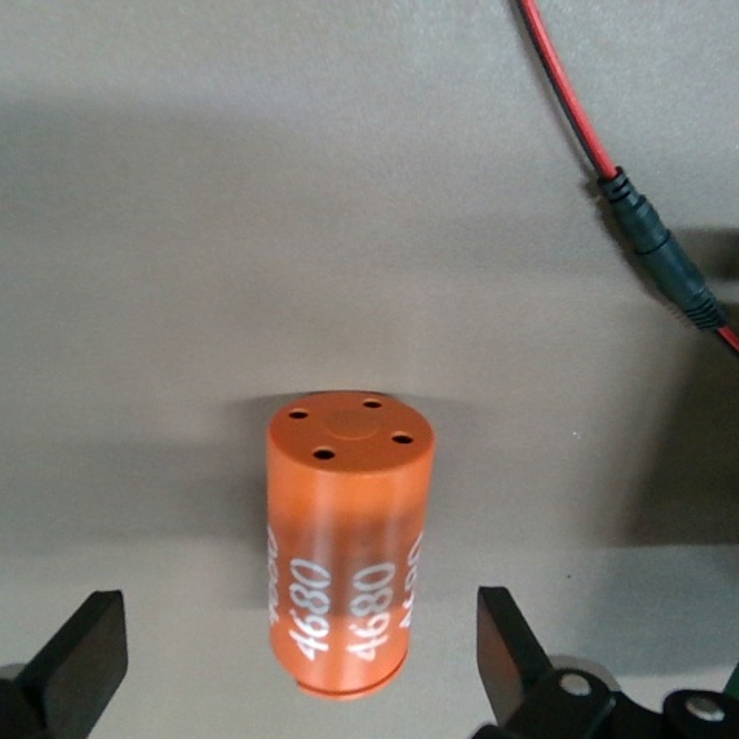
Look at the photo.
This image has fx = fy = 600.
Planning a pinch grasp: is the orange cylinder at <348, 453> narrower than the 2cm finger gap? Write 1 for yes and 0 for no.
0
